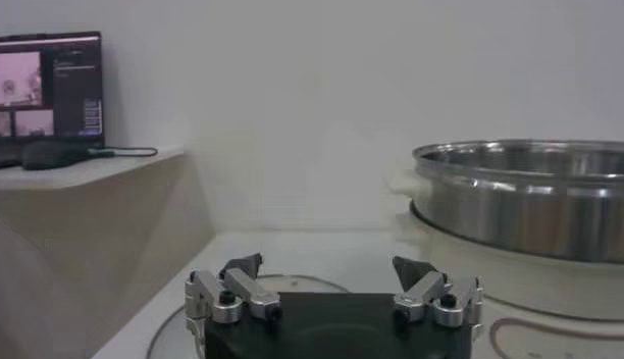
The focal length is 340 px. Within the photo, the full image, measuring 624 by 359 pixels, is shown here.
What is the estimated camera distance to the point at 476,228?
0.329m

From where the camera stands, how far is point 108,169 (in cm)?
53.1

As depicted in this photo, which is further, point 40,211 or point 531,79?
point 40,211

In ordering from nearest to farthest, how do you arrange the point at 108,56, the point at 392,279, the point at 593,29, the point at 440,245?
the point at 440,245 → the point at 392,279 → the point at 593,29 → the point at 108,56

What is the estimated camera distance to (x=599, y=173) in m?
0.443

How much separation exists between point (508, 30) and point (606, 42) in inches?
6.85

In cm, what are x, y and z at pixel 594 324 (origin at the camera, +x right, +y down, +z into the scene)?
(26.3, 13.5, 30.5)

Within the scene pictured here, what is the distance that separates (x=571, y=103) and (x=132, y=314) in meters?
1.167

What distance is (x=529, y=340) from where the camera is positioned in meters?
0.331

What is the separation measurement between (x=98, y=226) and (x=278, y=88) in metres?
0.600

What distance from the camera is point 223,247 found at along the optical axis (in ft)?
2.377

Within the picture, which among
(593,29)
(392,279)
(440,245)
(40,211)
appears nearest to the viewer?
(440,245)

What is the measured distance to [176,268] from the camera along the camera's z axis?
870mm

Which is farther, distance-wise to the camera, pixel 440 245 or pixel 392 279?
pixel 392 279

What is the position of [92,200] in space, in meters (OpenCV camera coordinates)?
(-0.567, 0.054, 0.865)

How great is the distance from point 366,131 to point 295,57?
8.79 inches

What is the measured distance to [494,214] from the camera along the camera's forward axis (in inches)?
12.39

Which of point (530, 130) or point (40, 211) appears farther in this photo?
point (40, 211)

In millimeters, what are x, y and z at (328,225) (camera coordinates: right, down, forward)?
(39, 107, 779)

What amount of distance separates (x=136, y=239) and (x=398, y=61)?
2.529 feet

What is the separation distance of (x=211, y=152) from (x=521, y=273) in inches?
26.30

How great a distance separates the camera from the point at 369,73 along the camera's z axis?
714 mm

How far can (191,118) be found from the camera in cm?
78.8
